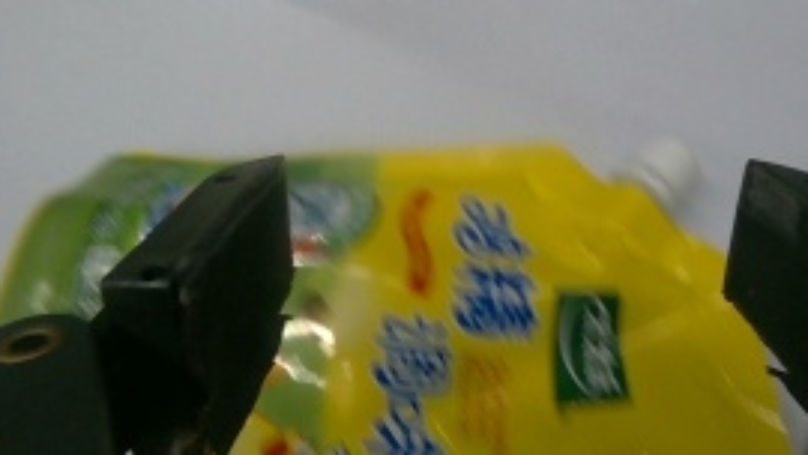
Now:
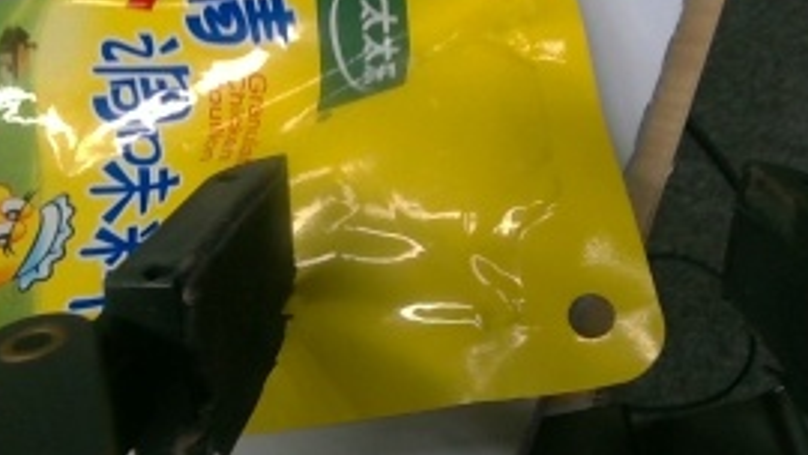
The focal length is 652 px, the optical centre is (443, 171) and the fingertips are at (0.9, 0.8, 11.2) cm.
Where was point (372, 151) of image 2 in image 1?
out of view
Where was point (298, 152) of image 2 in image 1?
[542, 447]
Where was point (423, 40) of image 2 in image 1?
[638, 360]
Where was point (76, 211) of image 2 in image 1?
out of view
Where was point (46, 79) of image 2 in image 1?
[337, 343]
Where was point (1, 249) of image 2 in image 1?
out of view
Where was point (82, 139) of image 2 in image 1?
[360, 398]
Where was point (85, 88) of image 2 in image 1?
[367, 356]
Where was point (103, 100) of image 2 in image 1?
[381, 369]
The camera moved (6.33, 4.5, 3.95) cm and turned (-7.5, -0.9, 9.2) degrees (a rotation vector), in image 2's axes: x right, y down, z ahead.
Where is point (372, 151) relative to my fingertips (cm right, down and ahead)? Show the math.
Match in image 1: out of view, so can't triangulate
Depth by eye ≈ 12.1 cm
Right of the camera = (x − centre x) × depth / focal length = (372 − 443) × 12.1 / 652 = -1.3 cm
Down from the camera = (y − centre y) × depth / focal length = (151 − 171) × 12.1 / 652 = -0.4 cm
Offset = (right, down, depth) − fingertips = (-1.3, -0.4, 12.1) − (0.9, 0.8, 11.2) = (-2.2, -1.2, 0.9) cm
Between the fingers? maybe
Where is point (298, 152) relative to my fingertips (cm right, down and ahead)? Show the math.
Match in image 1: (542, 447)
Lens distortion: small
With the camera's turn undone = (542, 447) rotated by (7.5, 0.9, -9.2) degrees = (582, 333)
Parallax in x = 582 − 298 = 284 px
Pixels from centre = 582 − 443 = 139 px
Depth = (focal length × move right − pixels from centre × move ahead) / parallax = (652 × 6.33 − 139 × 3.95) / 284 = (4127.16 − 549.05) / 284 = 3578.11 / 284 = 12.6 cm
Right of the camera = (x − centre x) × depth / focal length = (298 − 443) × 12.6 / 652 = -2.8 cm
Down from the camera = (y − centre y) × depth / focal length = (152 − 171) × 12.6 / 652 = -0.4 cm
Offset = (right, down, depth) − fingertips = (-2.8, -0.4, 12.6) − (0.9, 0.8, 11.2) = (-3.7, -1.2, 1.4) cm
Between the fingers? no
